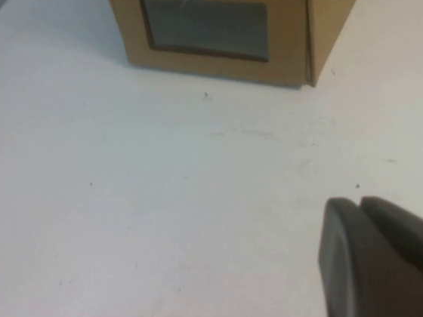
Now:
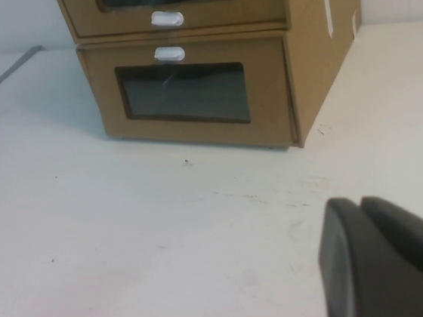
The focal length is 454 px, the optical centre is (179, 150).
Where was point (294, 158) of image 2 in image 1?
[306, 97]
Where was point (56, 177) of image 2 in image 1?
[80, 102]
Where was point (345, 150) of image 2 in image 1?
[355, 92]
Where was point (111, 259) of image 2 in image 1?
[138, 183]
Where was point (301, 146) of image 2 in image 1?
[313, 85]
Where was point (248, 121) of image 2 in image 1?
[266, 60]
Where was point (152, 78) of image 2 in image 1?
[175, 11]
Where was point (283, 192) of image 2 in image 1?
[294, 130]
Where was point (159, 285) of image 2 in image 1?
[182, 209]
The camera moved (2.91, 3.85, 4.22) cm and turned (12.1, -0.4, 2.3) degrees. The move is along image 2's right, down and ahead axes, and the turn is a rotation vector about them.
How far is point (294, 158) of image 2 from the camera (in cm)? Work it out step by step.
Match in image 1: (306, 97)
Lens distortion: small
Without the rotation = (306, 97) rotated by (-12.1, 0.4, -2.3) degrees = (309, 188)
Disparity in y = 188 - 158 = 30 px
Pixels from centre = 188 - 150 = 38 px
Depth = (focal length * move down - pixels from centre * move ahead) / disparity = (454 * 3.85 - 38 * 4.22) / 30 = (1747.9 - 160.36) / 30 = 1587.54 / 30 = 52.9 cm
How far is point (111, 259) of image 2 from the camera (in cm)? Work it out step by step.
Match in image 1: (138, 183)
Lens distortion: small
Without the rotation = (138, 183) rotated by (-12.1, 0.4, -2.3) degrees = (143, 284)
Disparity in x = 143 - 111 = 32 px
Pixels from centre = 143 - 179 = -36 px
Depth = (focal length * move right - pixels from centre * move ahead) / disparity = (454 * 2.91 - (-36) * 4.22) / 32 = (1321.14 - (-151.92)) / 32 = 1473.06 / 32 = 46.0 cm
